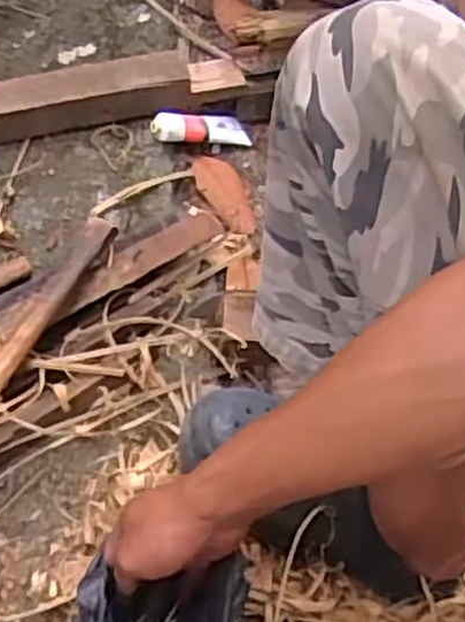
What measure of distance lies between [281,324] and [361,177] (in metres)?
0.22

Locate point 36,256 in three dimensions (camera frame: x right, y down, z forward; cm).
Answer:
(-21.0, -5.8, 83.2)

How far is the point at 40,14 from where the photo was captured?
101.7cm

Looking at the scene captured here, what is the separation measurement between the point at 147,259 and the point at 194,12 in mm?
508

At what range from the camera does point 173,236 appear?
31.35 inches

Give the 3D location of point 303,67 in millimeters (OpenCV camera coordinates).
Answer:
(38, -130, 411)

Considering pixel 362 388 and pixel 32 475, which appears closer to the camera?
pixel 362 388

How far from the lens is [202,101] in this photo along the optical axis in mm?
968

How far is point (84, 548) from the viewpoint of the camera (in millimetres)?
689

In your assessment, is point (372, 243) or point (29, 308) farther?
point (29, 308)

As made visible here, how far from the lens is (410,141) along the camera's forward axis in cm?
39.9

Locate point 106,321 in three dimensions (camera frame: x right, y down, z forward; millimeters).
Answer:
(-123, 9, 770)

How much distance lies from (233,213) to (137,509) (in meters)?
0.46

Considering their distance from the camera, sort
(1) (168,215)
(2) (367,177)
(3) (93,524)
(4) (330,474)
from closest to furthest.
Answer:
1. (2) (367,177)
2. (4) (330,474)
3. (3) (93,524)
4. (1) (168,215)

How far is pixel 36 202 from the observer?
865 millimetres

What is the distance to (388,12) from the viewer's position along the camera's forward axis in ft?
1.32

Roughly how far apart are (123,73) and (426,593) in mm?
625

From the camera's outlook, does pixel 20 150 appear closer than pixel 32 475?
No

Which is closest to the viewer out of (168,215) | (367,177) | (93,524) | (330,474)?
(367,177)

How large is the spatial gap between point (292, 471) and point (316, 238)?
0.14 m

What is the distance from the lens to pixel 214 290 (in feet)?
2.81

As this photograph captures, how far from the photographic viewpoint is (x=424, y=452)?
427 mm

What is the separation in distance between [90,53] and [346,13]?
659mm
